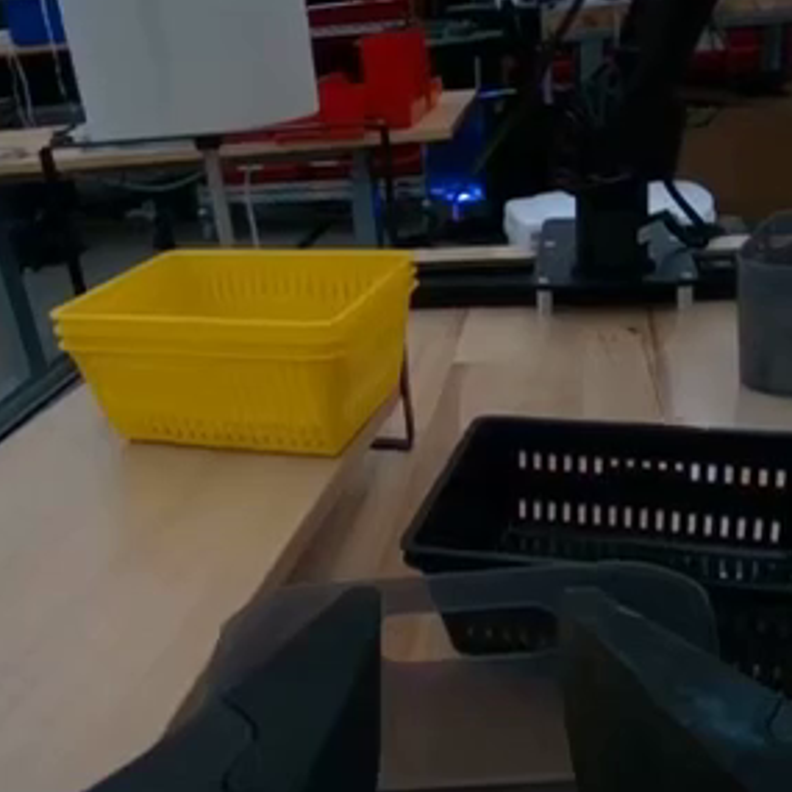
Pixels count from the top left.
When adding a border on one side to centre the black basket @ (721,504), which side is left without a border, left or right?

left

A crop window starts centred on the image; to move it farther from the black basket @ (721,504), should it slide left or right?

left

